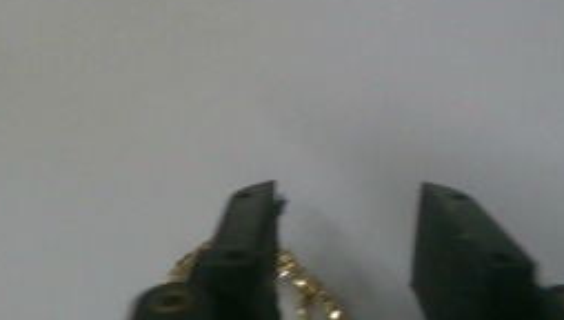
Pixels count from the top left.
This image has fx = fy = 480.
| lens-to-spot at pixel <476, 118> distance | 0.15m |
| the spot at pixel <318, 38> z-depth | 0.18m |
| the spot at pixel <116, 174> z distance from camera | 0.16m |
